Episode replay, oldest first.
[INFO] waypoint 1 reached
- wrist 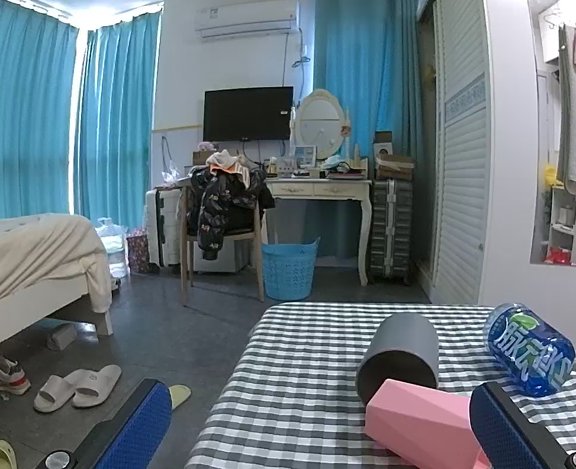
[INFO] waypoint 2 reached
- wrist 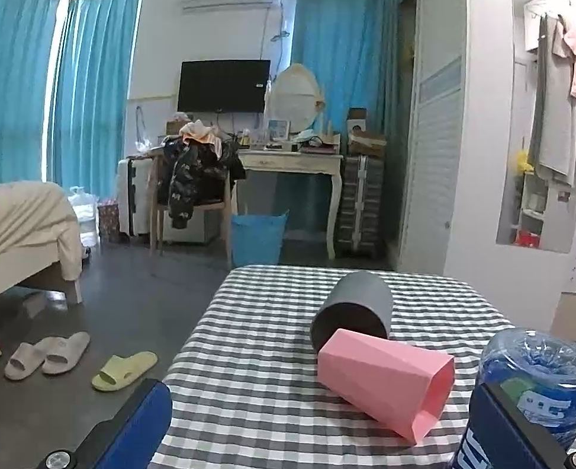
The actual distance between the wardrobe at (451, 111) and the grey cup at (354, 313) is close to 1.3 m.
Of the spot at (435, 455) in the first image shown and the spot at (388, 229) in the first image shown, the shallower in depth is the spot at (435, 455) in the first image shown.
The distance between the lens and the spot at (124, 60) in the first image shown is 3.1 m.
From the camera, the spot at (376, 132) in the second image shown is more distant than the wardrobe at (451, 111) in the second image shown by 1.3 m.
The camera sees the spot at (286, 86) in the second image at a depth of 2.7 m.
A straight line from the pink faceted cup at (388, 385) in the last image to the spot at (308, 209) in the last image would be 2.6 m long.
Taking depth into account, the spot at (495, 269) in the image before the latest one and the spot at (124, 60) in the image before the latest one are 3.6 m apart.
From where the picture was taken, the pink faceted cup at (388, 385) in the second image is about 0.2 m away.
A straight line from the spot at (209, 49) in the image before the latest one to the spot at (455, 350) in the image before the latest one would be 3.2 m long.
